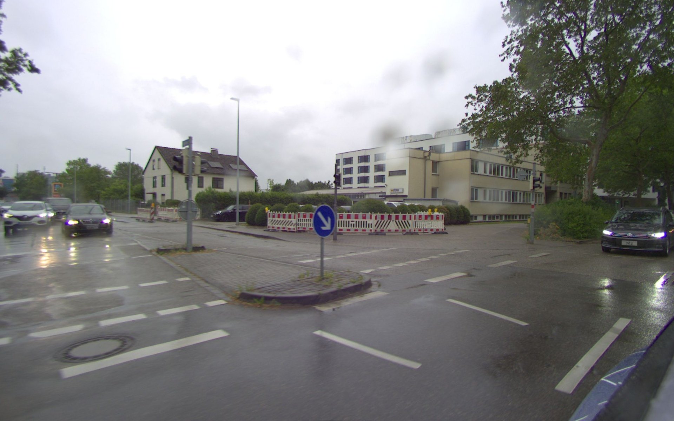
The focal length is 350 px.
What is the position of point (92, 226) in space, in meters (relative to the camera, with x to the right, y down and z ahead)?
(-10.80, 0.85, 15.70)

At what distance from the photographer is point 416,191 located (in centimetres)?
3569

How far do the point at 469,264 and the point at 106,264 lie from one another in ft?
30.2

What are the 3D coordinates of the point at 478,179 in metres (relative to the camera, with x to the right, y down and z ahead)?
(15.27, -2.67, 36.33)

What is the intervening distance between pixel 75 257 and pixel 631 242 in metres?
17.5

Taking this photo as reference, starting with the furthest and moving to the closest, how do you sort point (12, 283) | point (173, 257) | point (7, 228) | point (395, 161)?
point (395, 161)
point (7, 228)
point (173, 257)
point (12, 283)

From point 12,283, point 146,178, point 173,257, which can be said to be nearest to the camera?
point 12,283

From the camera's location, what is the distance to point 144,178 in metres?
59.1

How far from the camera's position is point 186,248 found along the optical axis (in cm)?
1102

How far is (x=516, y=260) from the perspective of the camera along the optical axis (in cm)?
993

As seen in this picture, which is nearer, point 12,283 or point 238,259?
point 12,283

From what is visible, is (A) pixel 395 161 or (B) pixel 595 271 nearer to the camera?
(B) pixel 595 271

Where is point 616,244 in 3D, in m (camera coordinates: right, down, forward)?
(9.97, 1.27, 12.22)

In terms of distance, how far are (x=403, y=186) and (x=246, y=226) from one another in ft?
61.0

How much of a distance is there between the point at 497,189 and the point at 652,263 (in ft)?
102

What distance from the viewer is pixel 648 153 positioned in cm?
3556

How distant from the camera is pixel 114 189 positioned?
5770 centimetres

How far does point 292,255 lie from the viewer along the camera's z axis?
417 inches

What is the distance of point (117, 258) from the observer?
9316 mm

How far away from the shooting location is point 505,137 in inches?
913

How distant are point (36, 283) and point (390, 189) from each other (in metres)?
32.7

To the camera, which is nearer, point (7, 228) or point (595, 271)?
point (595, 271)

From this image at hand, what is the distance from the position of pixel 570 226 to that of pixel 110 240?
20.9m
